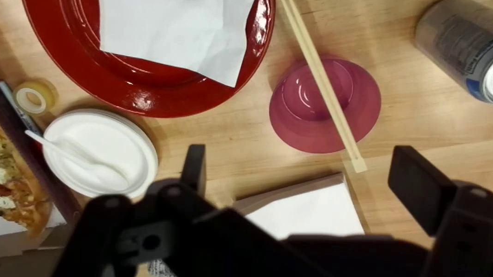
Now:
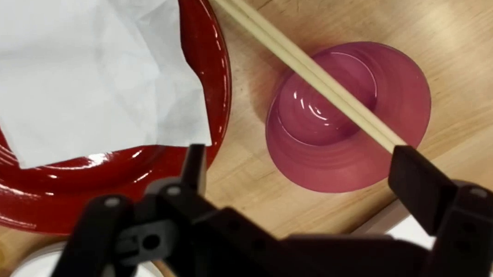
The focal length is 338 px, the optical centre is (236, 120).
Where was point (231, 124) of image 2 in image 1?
[251, 79]
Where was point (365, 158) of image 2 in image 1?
[324, 137]
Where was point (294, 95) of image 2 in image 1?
[297, 80]
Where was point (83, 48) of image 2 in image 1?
out of view
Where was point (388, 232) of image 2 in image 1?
[317, 190]
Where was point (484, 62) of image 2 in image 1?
[424, 108]
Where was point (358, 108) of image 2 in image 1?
[334, 102]
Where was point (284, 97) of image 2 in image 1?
[291, 78]
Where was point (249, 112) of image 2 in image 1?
[265, 77]
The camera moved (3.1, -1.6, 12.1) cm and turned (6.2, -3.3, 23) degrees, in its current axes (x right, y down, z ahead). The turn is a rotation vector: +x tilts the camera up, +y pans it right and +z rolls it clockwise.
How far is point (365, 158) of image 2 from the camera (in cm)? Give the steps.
Match in image 1: (324, 137)
Lens distortion: small
Corrected for the turn = (324, 137) rotated by (-6.2, 3.3, -23) degrees = (352, 133)
Parallax in y = 133 − 158 = -25 px
Pixels from centre = 133 − 120 = 13 px
Depth = (focal length × move down − pixels from centre × move ahead) / parallax = (338 × (-1.6) − 13 × 12.1) / (-25) = (-540.8 − 157.3) / (-25) = -698.1 / (-25) = 27.9 cm
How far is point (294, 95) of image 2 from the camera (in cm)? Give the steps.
Match in image 1: (297, 80)
Lens distortion: small
Corrected for the turn = (297, 80) rotated by (-6.2, 3.3, -23) degrees = (303, 91)
Parallax in x = 303 − 294 = 9 px, too small to triangulate
Depth ≈ 27.3 cm
